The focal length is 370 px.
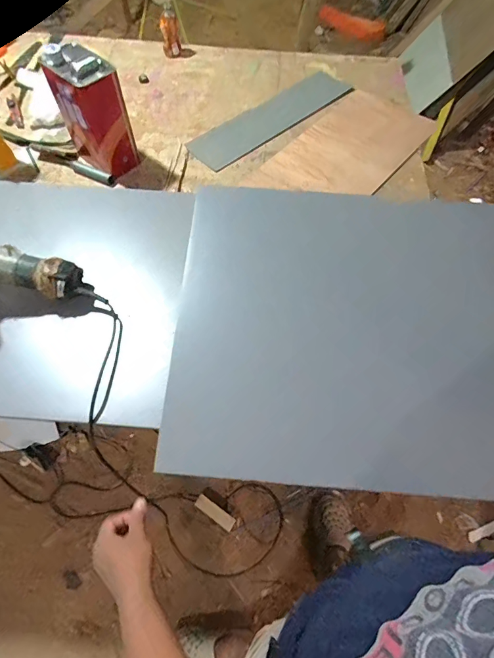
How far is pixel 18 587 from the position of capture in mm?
1245

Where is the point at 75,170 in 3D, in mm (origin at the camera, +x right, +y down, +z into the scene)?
(-472, -436, 1027)

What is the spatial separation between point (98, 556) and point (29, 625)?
1084mm

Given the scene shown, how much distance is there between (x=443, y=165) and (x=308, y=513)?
7.128 ft

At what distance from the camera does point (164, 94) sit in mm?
1232

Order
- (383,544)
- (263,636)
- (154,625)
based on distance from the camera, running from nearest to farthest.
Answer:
(154,625) < (383,544) < (263,636)

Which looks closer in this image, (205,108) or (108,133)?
(108,133)

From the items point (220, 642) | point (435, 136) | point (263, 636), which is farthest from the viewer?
point (435, 136)

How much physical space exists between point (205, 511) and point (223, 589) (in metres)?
0.251

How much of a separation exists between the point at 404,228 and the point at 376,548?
25.55 inches

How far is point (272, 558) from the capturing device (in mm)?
1336

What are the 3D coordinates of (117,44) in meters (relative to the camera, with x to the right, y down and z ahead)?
(-0.468, -1.026, 1.347)

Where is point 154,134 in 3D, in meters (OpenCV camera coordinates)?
(-0.277, -0.584, 1.119)

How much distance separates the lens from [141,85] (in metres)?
1.259

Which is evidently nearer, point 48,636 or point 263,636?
point 263,636

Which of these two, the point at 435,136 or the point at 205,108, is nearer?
the point at 205,108

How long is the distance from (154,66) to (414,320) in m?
1.229

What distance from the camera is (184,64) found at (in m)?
1.327

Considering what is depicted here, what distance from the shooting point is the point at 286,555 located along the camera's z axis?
1333 millimetres

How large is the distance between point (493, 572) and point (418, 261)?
636 mm

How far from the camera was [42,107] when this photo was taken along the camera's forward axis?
1.126 meters

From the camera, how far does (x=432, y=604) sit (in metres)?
0.310

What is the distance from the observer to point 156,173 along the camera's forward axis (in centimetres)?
101.9
